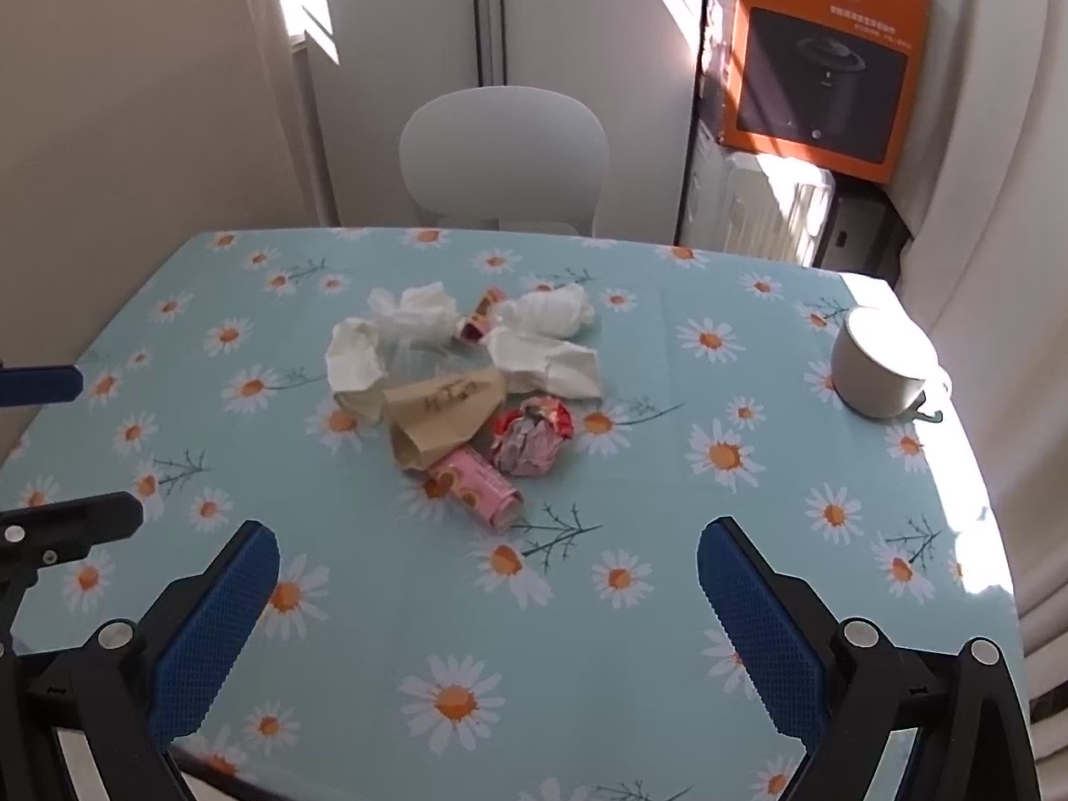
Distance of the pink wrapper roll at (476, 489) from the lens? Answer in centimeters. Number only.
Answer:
33.0
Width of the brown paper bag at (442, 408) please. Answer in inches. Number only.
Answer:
2.9
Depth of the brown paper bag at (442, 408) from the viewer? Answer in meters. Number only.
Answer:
0.363
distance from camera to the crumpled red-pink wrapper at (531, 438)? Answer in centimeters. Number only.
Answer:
34.4
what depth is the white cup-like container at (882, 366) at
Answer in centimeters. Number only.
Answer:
33.3
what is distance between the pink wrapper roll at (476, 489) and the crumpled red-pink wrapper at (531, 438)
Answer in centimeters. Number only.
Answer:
5.0
